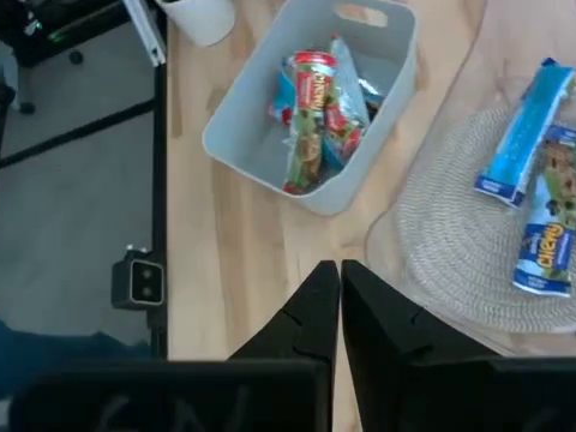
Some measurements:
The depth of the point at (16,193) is 196.6 cm.
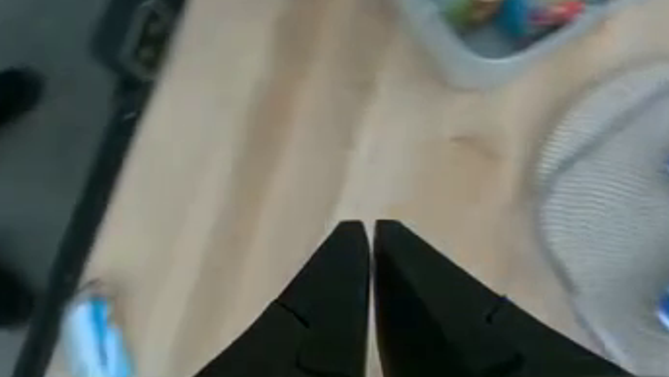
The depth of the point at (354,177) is 40.3 cm.
